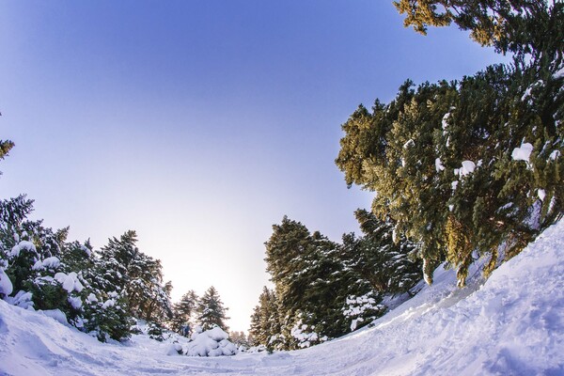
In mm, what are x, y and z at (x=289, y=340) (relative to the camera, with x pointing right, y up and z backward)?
(519, -9930, -18859)

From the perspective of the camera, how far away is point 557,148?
229 inches

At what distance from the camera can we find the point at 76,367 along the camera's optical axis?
16.9ft

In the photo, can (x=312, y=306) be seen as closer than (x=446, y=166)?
No

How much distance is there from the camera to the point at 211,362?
30.9 ft

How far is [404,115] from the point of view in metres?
10.1

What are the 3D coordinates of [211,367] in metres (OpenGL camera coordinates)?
(-2.08, -5.25, -8.51)

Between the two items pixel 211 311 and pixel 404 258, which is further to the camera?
pixel 211 311

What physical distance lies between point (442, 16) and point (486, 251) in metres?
10.9

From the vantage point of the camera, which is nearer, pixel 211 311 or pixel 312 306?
pixel 312 306

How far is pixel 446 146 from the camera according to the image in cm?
809

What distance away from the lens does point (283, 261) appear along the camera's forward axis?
23.3 meters

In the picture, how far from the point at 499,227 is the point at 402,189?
2.53m

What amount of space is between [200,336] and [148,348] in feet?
7.50

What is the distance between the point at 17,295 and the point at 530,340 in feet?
41.2

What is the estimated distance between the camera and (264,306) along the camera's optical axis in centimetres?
3528

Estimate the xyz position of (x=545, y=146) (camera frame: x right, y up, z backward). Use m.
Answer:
(5.39, 0.85, -5.93)

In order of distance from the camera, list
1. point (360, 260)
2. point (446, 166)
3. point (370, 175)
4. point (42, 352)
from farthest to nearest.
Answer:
point (360, 260) > point (370, 175) > point (446, 166) > point (42, 352)

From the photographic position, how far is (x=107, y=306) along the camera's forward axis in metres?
12.0

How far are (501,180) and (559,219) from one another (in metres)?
1.41

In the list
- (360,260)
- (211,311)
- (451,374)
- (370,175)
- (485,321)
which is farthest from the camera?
(211,311)

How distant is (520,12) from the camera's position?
10398mm

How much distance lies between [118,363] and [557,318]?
8076 mm
